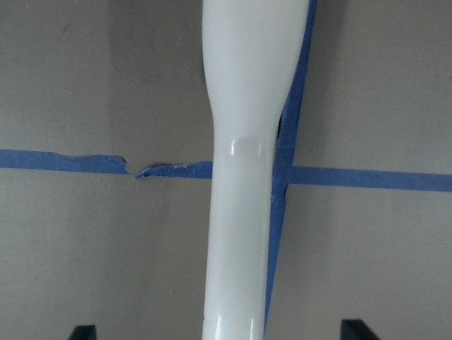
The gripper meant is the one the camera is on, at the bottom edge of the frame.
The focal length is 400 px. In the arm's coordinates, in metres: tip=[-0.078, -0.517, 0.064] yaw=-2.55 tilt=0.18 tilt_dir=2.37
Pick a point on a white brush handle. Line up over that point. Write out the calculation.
White brush handle: pixel (254, 16)
Where the gripper would land: (215, 331)
Offset right in the image ≈ 0.016 m
Offset up in the image ≈ 0.119 m
Image right, in the arm's axes = (cos(yaw), sin(yaw)) = (cos(-2.55), sin(-2.55)) = (-0.830, -0.558)
Image up, in the arm's axes = (-sin(yaw), cos(yaw)) = (0.558, -0.830)
Move = offset right × image right + offset up × image up = 0.016 × (-0.830, -0.558) + 0.119 × (0.558, -0.830) = (0.053, -0.108) m
New position = tip + move = (-0.078, -0.517) + (0.053, -0.108) = (-0.025, -0.625) m
Length of the move = √(0.053² + (-0.108)²) = 0.120 m
Lined up before moving (within 0.02 m)? 0.120 ≥ 0.02, so no
